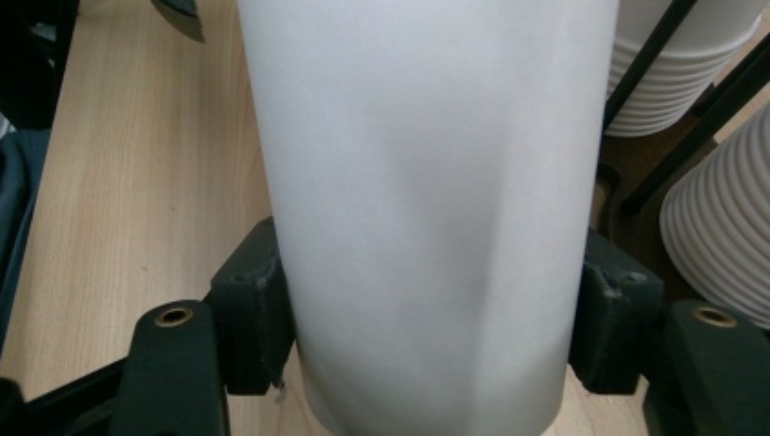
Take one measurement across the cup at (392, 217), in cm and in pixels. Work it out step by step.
True size ≈ 5.3 cm
Endpoints: (275, 217), (589, 217)
Size in pixels = 589 - 275 = 314 px
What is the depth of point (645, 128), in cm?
19.0
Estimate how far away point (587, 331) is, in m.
0.075
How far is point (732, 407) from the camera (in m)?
0.047
